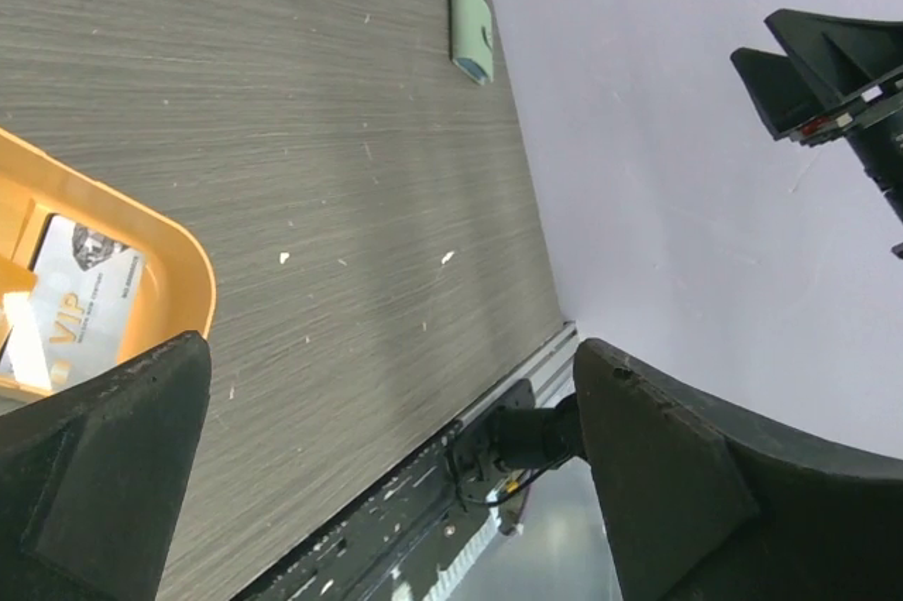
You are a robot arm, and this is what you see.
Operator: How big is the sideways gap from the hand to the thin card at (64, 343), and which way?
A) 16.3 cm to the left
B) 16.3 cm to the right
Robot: A)
